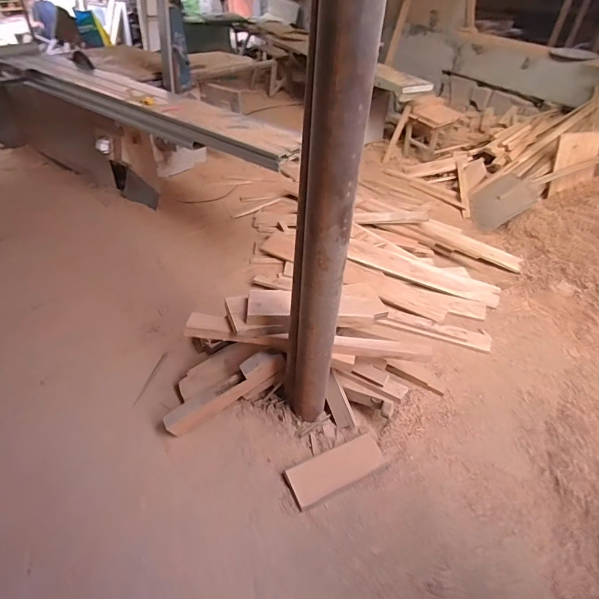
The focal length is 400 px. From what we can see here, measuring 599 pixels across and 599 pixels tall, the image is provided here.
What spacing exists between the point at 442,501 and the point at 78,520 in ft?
4.43

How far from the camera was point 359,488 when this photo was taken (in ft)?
5.10

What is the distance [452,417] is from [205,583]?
1.19 metres

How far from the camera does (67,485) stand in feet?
5.00

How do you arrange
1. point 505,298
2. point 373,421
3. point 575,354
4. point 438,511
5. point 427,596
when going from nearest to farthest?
point 427,596 < point 438,511 < point 373,421 < point 575,354 < point 505,298

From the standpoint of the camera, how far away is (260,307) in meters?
1.58

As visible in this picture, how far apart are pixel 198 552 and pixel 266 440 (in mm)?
466

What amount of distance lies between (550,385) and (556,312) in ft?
1.62

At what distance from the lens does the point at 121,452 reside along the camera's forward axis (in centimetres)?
163.4

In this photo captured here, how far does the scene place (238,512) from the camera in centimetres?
148.4

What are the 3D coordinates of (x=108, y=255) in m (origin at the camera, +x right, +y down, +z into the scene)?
(-1.284, -0.293, 2.683)

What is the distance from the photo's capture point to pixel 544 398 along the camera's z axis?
6.061 ft

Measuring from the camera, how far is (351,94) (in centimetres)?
86.2

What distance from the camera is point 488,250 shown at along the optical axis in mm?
2617

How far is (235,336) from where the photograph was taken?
160.3 cm

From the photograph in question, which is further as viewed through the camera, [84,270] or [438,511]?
[84,270]

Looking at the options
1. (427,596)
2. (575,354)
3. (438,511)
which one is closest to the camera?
(427,596)

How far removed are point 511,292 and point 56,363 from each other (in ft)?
8.34

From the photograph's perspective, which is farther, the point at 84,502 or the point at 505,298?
the point at 505,298

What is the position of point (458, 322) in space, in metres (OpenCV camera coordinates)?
(0.894, 0.129, 2.244)

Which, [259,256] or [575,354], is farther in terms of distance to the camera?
[259,256]

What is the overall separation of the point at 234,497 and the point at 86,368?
3.295ft

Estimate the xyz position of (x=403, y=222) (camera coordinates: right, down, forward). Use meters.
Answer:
(0.719, -0.533, 2.746)
